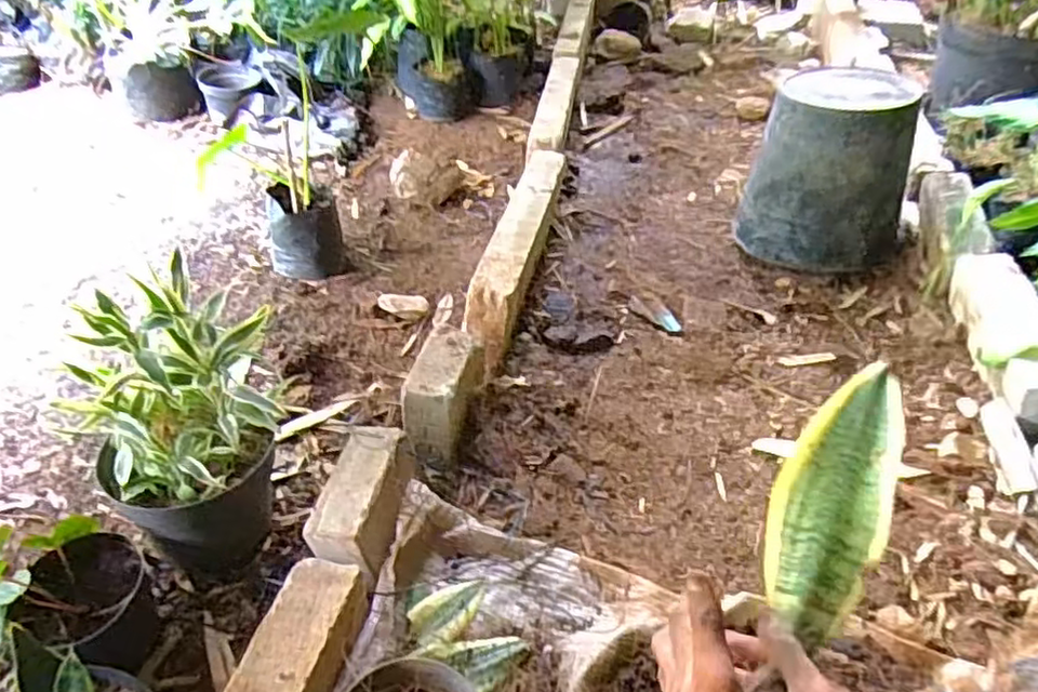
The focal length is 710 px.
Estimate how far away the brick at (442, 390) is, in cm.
109.2
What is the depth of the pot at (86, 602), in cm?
83.3
